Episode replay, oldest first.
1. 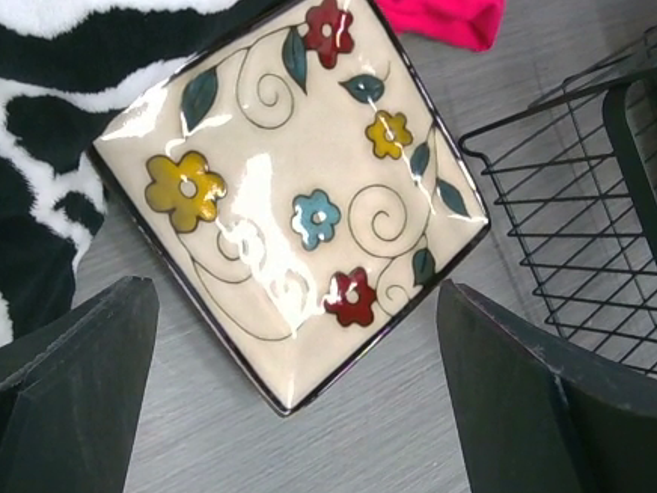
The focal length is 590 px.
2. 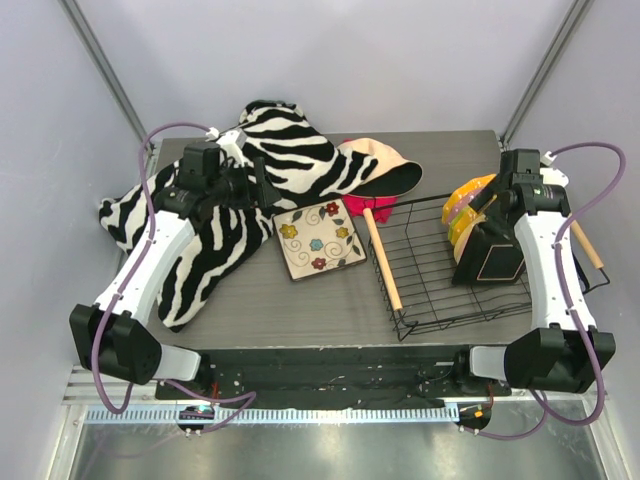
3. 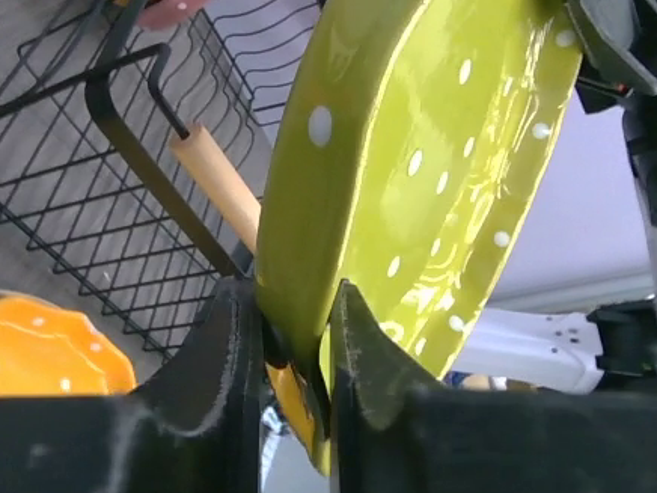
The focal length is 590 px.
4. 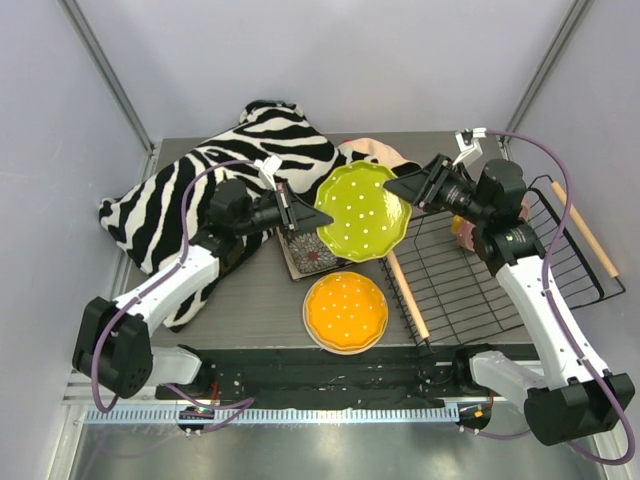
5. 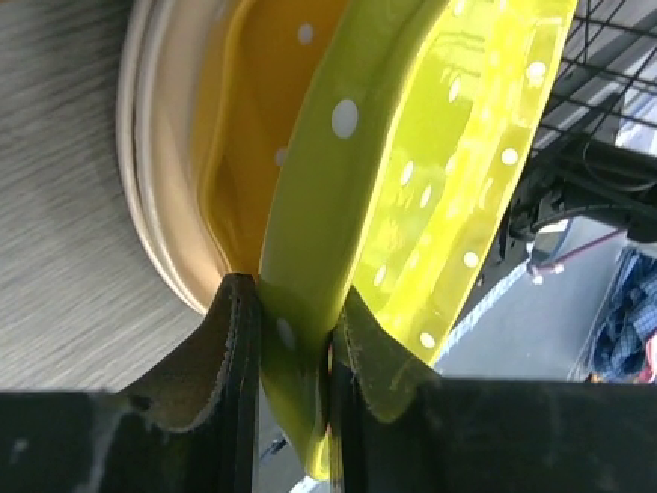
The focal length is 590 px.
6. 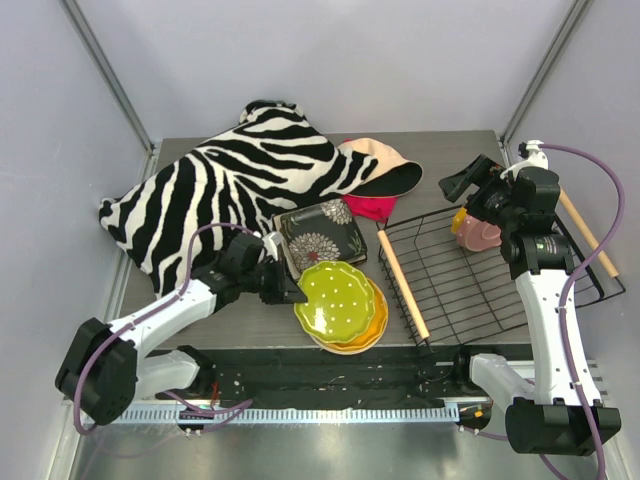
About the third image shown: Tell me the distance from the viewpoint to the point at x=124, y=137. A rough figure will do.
around 28 cm
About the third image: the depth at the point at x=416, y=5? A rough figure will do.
around 10 cm
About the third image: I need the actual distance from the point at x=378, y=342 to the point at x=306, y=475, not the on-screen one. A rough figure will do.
around 61 cm
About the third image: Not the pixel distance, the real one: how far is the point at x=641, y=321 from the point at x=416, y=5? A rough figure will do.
around 51 cm
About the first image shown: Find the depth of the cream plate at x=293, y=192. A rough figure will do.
around 37 cm
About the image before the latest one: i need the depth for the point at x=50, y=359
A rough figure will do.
around 20 cm
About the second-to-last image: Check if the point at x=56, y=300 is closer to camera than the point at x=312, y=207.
no
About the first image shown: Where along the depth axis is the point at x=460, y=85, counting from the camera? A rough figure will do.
around 46 cm
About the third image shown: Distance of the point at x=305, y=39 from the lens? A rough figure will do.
around 72 cm
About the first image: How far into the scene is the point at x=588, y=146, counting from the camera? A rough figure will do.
around 52 cm
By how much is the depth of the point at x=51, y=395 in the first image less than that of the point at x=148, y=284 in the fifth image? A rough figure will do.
13 cm
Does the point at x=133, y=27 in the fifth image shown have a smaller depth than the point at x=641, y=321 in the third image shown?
yes
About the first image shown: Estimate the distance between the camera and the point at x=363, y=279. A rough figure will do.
around 39 cm
